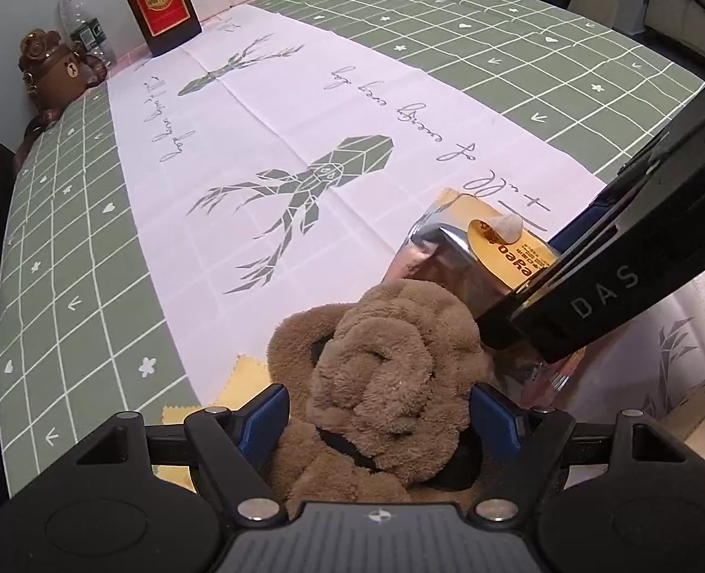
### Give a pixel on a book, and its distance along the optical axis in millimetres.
book not visible

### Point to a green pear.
not in view

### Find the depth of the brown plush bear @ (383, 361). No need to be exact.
148 millimetres

